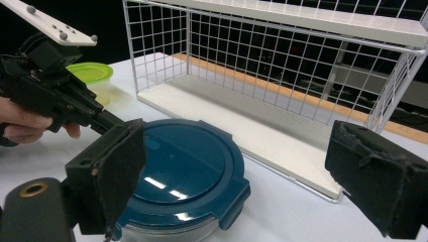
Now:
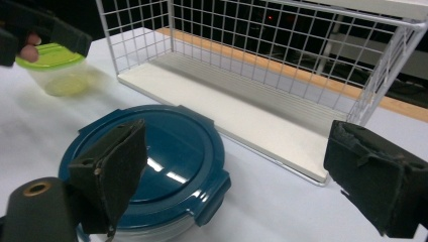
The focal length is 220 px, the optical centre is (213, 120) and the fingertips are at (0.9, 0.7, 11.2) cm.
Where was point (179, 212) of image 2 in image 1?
[204, 214]
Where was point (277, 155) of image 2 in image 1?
[290, 171]
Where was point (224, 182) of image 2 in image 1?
[245, 189]
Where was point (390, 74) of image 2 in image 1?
[396, 94]
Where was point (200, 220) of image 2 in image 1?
[223, 223]
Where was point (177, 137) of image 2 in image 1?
[198, 148]
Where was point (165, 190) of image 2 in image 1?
[189, 193]
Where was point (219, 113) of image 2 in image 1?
[234, 131]
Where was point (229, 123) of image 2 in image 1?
[244, 140]
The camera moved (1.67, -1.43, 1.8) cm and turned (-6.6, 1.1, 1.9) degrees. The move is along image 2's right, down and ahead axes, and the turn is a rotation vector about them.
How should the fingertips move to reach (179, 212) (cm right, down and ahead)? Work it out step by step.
In image 1: (204, 214)
Lens distortion: small
Corrected for the turn = (204, 214) rotated by (6.6, -1.1, -1.9) degrees = (203, 186)
Shift in y = 186 - 212 = -26 px
Pixels from centre = 186 - 120 = 66 px
Depth = (focal length · move down - pixels from centre · move ahead) / shift = (220 · (-1.43) - 66 · 1.8) / (-26) = (-314.6 - 118.8) / (-26) = -433.4 / (-26) = 16.7 cm
Right of the camera = (x - centre x) · depth / focal length = (179 - 213) · 16.7 / 220 = -2.6 cm
Down from the camera = (y - centre y) · depth / focal length = (212 - 120) · 16.7 / 220 = 7.0 cm
Offset = (right, down, depth) - fingertips = (-2.6, 7.0, 16.7) - (0.9, 0.7, 11.2) = (-3.5, 6.3, 5.5) cm
Would the fingertips close on that exact spot? no
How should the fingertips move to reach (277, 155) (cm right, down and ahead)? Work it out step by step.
In image 1: (290, 171)
Lens distortion: small
Corrected for the turn = (290, 171) rotated by (6.6, -1.1, -1.9) degrees = (285, 142)
Shift in y = 142 - 155 = -13 px
Pixels from centre = 142 - 120 = 22 px
Depth = (focal length · move down - pixels from centre · move ahead) / shift = (220 · (-1.43) - 22 · 1.8) / (-13) = (-314.6 - 39.6) / (-13) = -354.2 / (-13) = 27.2 cm
Right of the camera = (x - centre x) · depth / focal length = (277 - 213) · 27.2 / 220 = 7.9 cm
Down from the camera = (y - centre y) · depth / focal length = (155 - 120) · 27.2 / 220 = 4.3 cm
Offset = (right, down, depth) - fingertips = (7.9, 4.3, 27.2) - (0.9, 0.7, 11.2) = (7.0, 3.6, 16.0) cm
Would the fingertips close on that exact spot? no
